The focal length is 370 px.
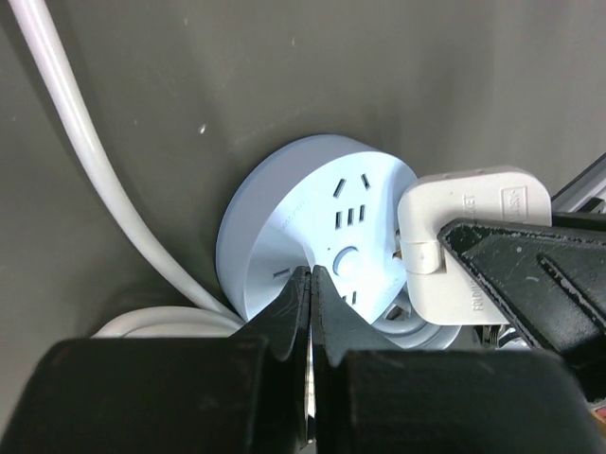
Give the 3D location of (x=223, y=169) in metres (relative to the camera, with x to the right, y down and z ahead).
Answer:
(-0.033, -0.023, 0.146)

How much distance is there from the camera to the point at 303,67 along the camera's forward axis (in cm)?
14.7

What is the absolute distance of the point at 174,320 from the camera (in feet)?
0.49

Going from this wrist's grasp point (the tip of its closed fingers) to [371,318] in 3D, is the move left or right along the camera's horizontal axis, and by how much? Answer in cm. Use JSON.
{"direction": "right", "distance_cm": 3.2}

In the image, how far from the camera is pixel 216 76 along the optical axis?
0.13m

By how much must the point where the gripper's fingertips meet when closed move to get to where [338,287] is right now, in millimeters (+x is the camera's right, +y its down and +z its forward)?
(13, 8, 19)

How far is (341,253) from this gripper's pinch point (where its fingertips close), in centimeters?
2.0

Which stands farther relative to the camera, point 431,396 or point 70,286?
point 70,286

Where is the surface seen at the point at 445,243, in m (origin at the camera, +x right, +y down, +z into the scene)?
(0.054, 0.006, 0.144)

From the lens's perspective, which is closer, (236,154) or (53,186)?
(53,186)

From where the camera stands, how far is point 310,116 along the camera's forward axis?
0.16 meters

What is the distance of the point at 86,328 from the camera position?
0.461 ft

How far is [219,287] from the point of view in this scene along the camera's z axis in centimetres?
16.7

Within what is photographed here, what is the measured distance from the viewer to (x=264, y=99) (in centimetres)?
14.3

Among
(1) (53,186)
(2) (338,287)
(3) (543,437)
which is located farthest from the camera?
(2) (338,287)

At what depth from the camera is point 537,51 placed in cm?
23.0

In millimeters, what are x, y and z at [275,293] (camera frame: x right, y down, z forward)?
(-13, 27, 150)

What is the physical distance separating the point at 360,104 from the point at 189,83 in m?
0.08

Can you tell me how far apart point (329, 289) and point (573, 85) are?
10.97 inches

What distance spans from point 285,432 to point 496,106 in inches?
9.24

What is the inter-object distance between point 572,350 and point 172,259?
15.5 cm

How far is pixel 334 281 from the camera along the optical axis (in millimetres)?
166

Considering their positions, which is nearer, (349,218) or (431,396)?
(431,396)

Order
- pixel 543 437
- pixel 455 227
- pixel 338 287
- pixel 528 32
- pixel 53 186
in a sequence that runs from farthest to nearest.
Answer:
pixel 528 32, pixel 338 287, pixel 455 227, pixel 53 186, pixel 543 437

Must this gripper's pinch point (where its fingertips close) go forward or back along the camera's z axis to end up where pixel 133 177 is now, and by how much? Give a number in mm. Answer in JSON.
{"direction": "back", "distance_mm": 21}

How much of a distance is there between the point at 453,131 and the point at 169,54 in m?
0.16

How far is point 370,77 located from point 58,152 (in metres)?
0.13
